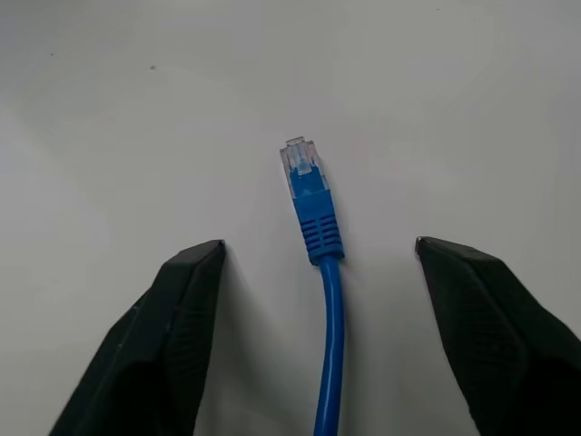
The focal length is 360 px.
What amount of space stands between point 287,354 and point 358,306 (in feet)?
0.078

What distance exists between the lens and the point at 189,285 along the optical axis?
70mm

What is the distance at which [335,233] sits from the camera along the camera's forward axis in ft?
0.333

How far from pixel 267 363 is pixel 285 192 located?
0.053 meters

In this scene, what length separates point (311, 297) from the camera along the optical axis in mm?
102

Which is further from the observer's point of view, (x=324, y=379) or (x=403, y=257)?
(x=403, y=257)

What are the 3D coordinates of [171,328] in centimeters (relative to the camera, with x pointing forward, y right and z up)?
(6.2, -2.0, -1.9)

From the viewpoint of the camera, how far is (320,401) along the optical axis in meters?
0.080

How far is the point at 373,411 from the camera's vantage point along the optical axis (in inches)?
3.49

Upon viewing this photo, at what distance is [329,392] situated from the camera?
0.080m

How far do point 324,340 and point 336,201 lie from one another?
44mm

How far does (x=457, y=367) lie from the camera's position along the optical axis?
0.076 meters

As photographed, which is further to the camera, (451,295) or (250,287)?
(250,287)

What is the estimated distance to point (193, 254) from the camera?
0.288 feet

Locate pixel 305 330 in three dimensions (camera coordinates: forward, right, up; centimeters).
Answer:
(9.7, 0.5, -3.1)

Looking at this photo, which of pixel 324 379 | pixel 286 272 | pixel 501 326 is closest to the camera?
pixel 501 326

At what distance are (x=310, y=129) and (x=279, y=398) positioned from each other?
8.8 cm

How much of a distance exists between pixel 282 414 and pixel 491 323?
0.054 metres

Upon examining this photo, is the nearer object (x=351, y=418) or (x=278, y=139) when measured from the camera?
(x=351, y=418)

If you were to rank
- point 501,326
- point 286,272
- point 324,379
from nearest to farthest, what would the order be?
point 501,326
point 324,379
point 286,272

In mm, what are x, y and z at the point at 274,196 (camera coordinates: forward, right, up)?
(117, -4, 7)

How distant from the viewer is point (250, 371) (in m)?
0.092
